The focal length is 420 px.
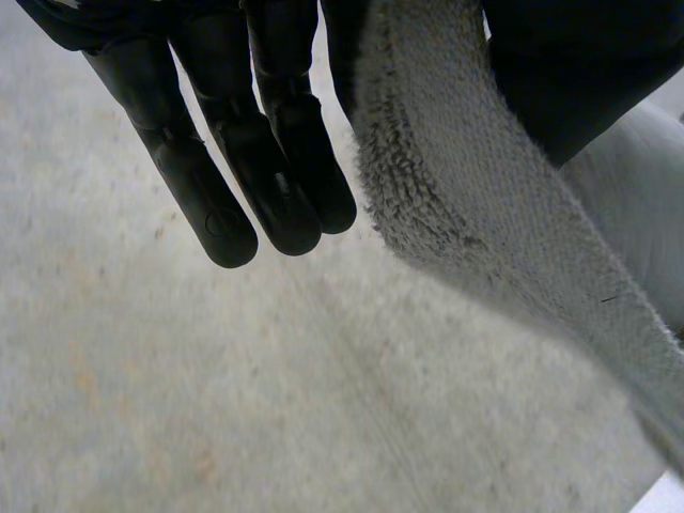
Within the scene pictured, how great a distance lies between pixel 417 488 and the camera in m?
0.619

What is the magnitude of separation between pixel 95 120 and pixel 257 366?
1.776 feet

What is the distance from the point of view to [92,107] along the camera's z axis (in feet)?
2.527

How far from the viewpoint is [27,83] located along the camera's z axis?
2.511 ft

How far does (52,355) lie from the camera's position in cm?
59.9

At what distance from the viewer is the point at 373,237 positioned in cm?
77.9

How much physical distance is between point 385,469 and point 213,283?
0.393 metres

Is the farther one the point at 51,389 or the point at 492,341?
the point at 492,341

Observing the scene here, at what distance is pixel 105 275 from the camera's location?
0.658 meters

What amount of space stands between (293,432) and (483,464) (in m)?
0.303

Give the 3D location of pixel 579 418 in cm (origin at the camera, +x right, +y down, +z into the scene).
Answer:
(40.9, 27.4, 71.8)

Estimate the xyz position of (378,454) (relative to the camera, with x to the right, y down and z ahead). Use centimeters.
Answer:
(5.4, 29.3, 62.8)

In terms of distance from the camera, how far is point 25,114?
0.740m

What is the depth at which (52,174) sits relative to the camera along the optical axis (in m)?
0.705

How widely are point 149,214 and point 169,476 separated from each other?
0.411 metres

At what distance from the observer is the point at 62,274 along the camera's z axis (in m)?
0.646

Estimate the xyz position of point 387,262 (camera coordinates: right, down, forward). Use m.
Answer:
(0.081, 0.004, 0.765)

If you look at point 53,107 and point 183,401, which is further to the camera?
point 53,107

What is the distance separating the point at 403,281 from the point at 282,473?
36.7 centimetres

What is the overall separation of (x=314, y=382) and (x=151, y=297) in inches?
11.38
